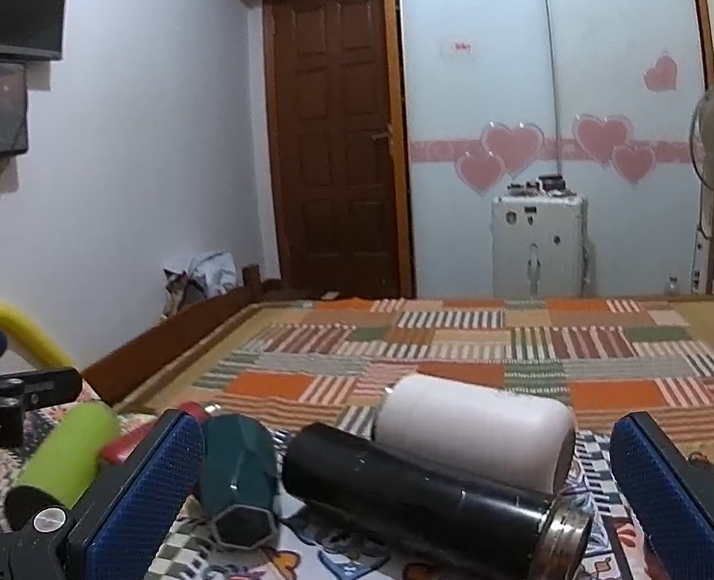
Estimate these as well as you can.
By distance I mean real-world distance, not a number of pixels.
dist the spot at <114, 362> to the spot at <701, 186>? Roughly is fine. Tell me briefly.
Close to 8 ft.
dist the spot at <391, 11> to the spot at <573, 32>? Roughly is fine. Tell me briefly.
Close to 3 ft.
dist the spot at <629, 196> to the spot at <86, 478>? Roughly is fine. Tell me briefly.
Close to 8 ft.
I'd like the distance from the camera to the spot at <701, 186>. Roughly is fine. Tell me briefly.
6 ft from the camera.
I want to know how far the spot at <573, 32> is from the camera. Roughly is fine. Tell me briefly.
Roughly 6 ft.
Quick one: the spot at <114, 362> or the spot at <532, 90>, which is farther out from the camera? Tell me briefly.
The spot at <532, 90> is the more distant one.
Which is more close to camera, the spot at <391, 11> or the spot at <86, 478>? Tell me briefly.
Pretty sure it's the spot at <86, 478>.
